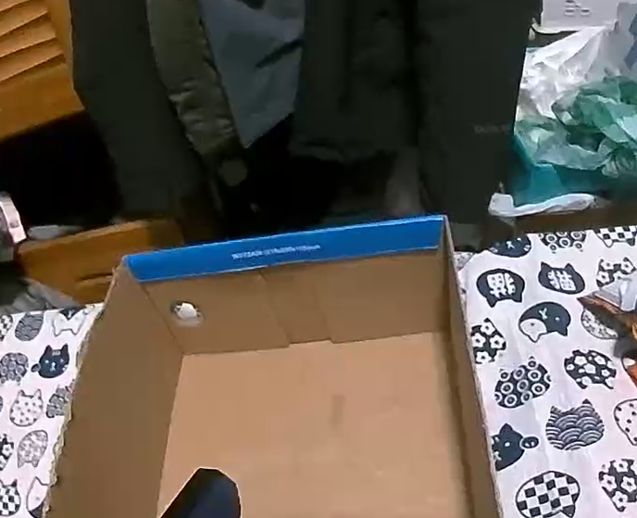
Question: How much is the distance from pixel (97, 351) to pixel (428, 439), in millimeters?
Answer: 224

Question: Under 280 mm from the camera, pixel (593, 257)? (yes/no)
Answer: no

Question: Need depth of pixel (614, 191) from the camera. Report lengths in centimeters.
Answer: 54.3

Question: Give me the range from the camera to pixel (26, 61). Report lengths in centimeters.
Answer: 67.0

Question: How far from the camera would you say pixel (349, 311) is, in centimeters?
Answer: 40.8

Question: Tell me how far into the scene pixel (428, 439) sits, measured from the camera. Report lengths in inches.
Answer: 14.1

